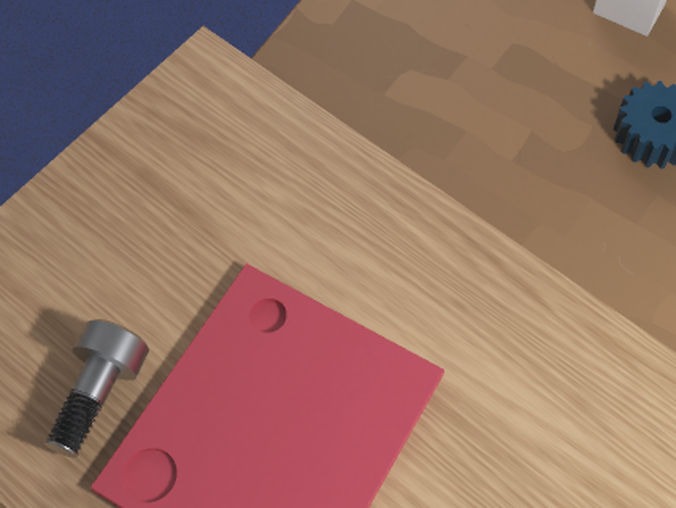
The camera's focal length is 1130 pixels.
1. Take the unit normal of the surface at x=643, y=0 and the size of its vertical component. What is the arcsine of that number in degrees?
0°.
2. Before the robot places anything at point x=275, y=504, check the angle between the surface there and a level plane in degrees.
0°.
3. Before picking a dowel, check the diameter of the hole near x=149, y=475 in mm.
29 mm.
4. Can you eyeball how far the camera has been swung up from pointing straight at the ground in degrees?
26°.
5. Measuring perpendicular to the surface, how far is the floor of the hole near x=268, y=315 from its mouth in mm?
6 mm.
